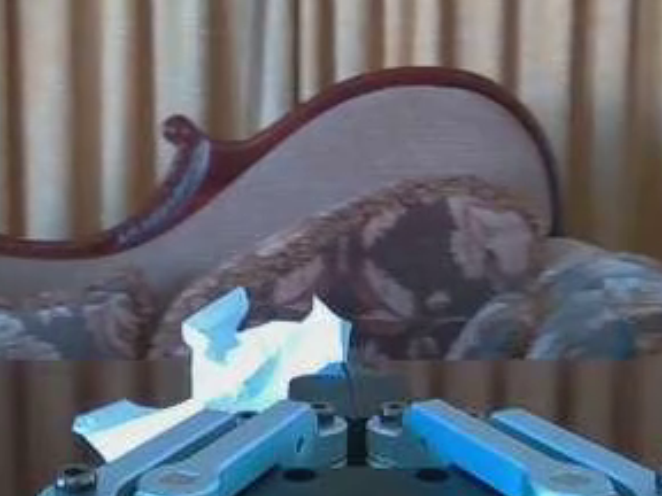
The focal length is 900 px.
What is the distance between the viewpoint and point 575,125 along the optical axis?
2499mm

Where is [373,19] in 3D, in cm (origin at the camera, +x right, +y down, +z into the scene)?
(11.5, -62.7, 242.7)

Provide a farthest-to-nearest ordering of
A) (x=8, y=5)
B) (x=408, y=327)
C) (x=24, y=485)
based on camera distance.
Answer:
(x=8, y=5), (x=408, y=327), (x=24, y=485)

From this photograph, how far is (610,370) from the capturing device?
729 millimetres

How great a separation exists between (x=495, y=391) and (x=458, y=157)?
3.992 ft

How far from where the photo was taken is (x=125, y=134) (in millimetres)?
2379

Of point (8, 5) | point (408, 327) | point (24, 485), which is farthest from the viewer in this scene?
point (8, 5)

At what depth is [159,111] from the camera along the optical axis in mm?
2369

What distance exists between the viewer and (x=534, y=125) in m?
1.926

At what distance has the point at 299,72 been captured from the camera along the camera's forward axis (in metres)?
2.402

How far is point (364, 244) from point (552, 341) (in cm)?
51.2

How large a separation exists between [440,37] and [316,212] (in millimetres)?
876

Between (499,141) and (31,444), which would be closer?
(31,444)

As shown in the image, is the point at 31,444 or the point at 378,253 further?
the point at 378,253

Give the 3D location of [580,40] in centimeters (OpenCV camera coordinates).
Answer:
(68.6, -57.5, 246.5)

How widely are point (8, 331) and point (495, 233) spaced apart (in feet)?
2.977

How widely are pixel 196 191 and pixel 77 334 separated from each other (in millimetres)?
415

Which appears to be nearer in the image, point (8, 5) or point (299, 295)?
point (299, 295)

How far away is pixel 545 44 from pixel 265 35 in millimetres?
770

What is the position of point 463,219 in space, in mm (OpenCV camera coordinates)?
(239, -54, 1649)

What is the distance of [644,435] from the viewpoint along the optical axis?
606mm

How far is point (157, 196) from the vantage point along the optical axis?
1893mm

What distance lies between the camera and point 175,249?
73.55 inches
